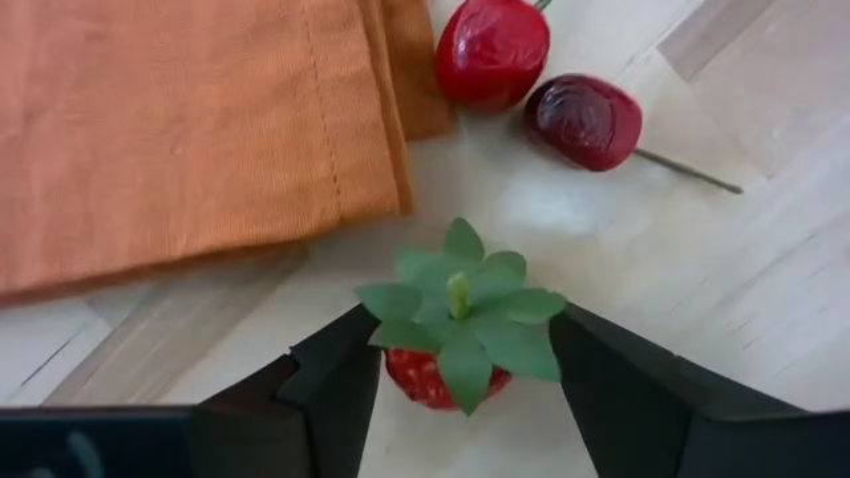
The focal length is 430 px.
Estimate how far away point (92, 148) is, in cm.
9.3
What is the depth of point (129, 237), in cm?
9.4
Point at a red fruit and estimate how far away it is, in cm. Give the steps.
Location: (582, 118)
Opposite edges: (531, 96), (636, 143)
Size in the image = √((636 − 531)² + (143 − 96)²) = 115 px
Physical size ≈ 2.5 cm
Distance from the camera = focal length × physical size ÷ size in the image = 430 × 2.5 ÷ 115 = 9.3 cm
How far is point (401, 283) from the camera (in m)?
0.095
